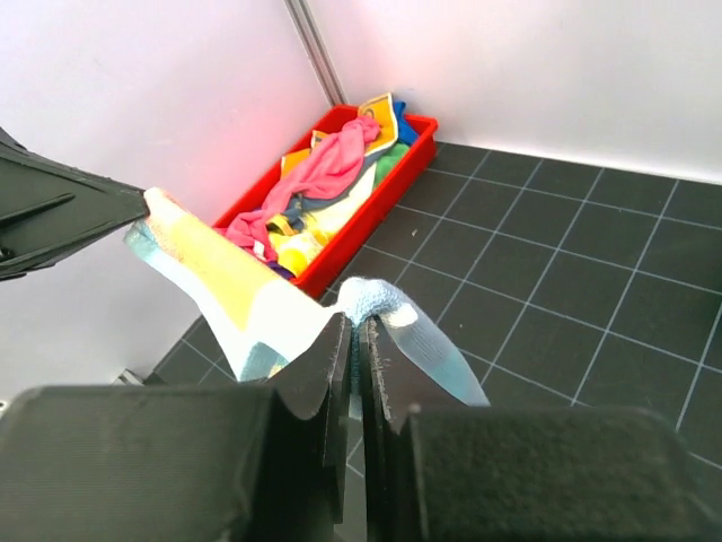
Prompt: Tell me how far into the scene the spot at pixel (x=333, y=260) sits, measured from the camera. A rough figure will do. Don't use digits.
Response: Seventy-seven centimetres

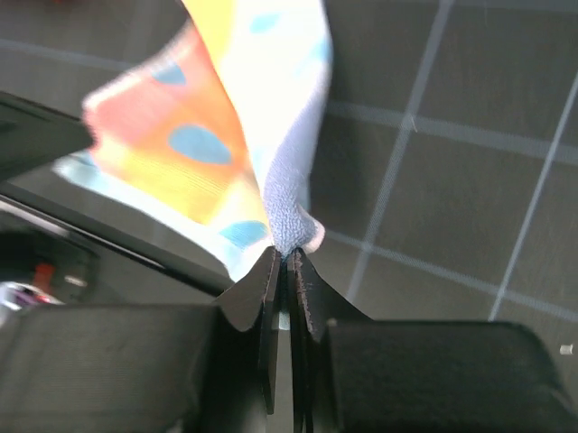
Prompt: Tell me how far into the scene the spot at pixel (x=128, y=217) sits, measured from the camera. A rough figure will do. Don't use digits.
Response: Thirty-nine centimetres

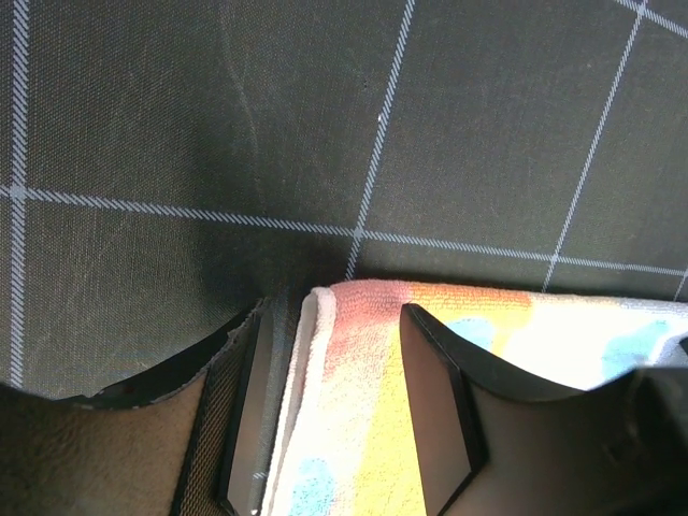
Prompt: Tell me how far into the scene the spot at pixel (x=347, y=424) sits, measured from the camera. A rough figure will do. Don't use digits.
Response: Seventeen centimetres

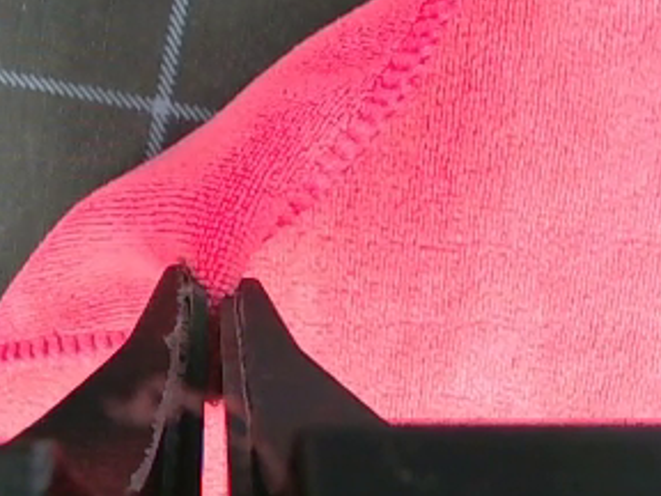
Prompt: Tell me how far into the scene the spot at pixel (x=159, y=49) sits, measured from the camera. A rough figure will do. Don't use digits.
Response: Eighteen centimetres

